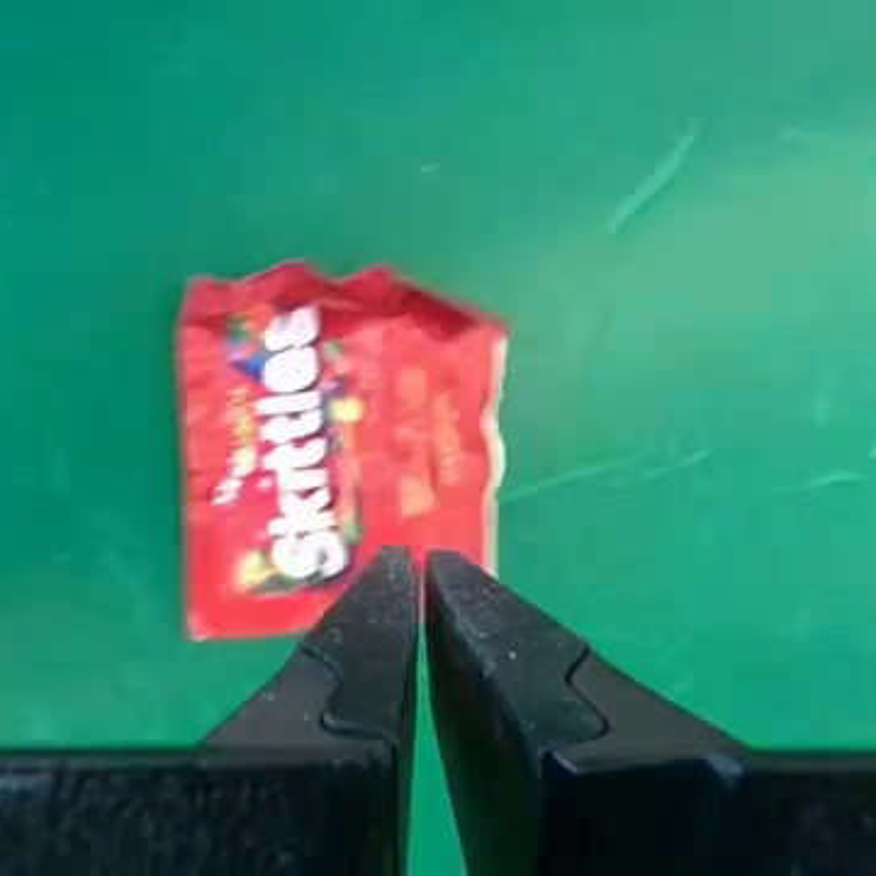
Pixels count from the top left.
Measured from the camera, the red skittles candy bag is 7 inches away.
